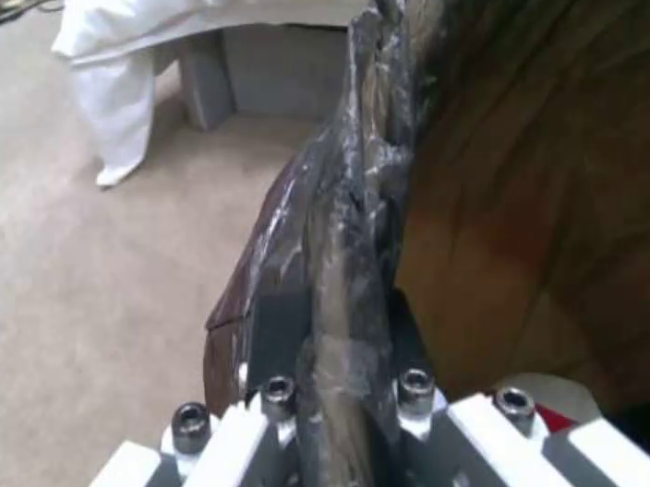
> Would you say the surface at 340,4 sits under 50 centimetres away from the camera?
No
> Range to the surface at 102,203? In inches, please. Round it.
36 inches
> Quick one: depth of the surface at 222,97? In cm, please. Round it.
104 centimetres
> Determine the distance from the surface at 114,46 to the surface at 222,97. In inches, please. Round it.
11 inches
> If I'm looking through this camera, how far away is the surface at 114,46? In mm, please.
822 millimetres
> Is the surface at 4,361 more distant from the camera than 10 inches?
Yes
